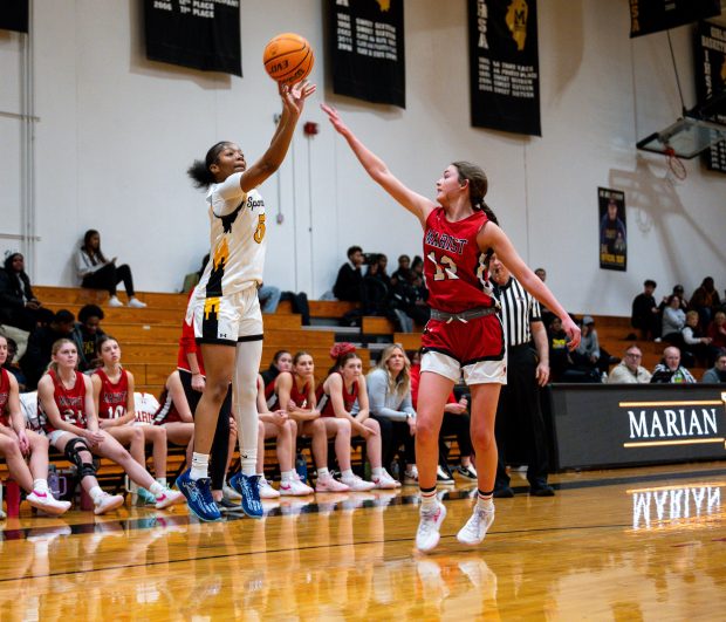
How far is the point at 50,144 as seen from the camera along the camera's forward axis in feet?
42.1

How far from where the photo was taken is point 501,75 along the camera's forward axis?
56.7 ft

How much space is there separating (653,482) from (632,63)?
13.6 metres

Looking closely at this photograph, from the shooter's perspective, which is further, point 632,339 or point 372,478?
point 632,339

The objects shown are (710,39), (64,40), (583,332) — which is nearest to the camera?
(64,40)

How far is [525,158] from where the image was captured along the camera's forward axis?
1803cm

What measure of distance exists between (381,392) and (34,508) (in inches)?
127

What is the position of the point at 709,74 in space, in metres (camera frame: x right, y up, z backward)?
(7.02, 4.80, -20.77)

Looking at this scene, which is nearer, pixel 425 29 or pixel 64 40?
pixel 64 40

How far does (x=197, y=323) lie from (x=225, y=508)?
1.49 m

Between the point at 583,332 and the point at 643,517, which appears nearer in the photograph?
the point at 643,517

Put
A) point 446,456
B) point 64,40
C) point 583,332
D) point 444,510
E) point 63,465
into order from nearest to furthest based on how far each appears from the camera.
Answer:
1. point 444,510
2. point 63,465
3. point 446,456
4. point 64,40
5. point 583,332

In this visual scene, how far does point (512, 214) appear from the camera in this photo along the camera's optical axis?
17.8 metres

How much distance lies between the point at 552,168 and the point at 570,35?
8.33 ft

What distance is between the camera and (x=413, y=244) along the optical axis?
16.6 m

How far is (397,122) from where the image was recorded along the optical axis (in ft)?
53.6

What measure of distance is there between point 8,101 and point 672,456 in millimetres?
8767

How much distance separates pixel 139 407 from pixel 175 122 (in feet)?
21.8

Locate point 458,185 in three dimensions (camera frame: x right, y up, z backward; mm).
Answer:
(407, 535, -4367)

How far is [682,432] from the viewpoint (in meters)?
10.5

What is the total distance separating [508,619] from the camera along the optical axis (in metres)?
2.69

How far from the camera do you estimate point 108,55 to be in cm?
1326

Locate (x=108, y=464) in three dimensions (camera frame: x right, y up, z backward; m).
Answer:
(-2.17, -1.31, -8.72)
